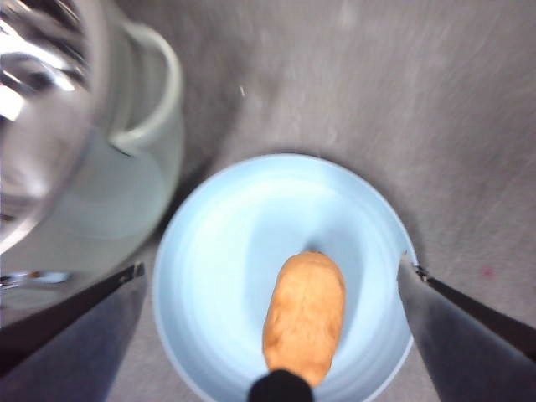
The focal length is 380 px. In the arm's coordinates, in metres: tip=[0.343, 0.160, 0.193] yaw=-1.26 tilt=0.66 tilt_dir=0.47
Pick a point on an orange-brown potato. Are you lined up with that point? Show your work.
Orange-brown potato: pixel (304, 318)
Going straight down, the gripper lands at: (294, 288)
Error right in the image ≈ 0.007 m
Error up in the image ≈ -0.019 m
Image right, in the arm's axes = (cos(yaw), sin(yaw)) = (cos(-1.26), sin(-1.26)) = (0.306, -0.952)
Image up, in the arm's axes = (-sin(yaw), cos(yaw)) = (0.952, 0.306)
Move = error right × image right + error up × image up = 0.007 × (0.306, -0.952) + (-0.019) × (0.952, 0.306) = (-0.016, -0.012) m
Target = tip + move = (0.343, 0.160) + (-0.016, -0.012) = (0.327, 0.148) m
Length of the move = √((-0.016)² + (-0.012)²) = 0.02000 m
Lined up (within 0.02 m)? 0.02000 ≥ 0.02, so no
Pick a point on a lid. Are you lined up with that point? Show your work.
Lid: pixel (47, 100)
Going straight down, the gripper lands at: (294, 288)
Error right in the image ≈ -0.224 m
Error up in the image ≈ 0.165 m
Image right, in the arm's axes = (cos(yaw), sin(yaw)) = (cos(-1.26), sin(-1.26)) = (0.306, -0.952)
Image up, in the arm's axes = (-sin(yaw), cos(yaw)) = (0.952, 0.306)
Move = error right × image right + error up × image up = -0.224 × (0.306, -0.952) + 0.165 × (0.952, 0.306) = (0.089, 0.264) m
Target = tip + move = (0.343, 0.160) + (0.089, 0.264) = (0.432, 0.424) m
Length of the move = √(0.089² + 0.264²) = 0.279 m
Lined up (within 0.02 m)? 0.279 ≥ 0.02, so no
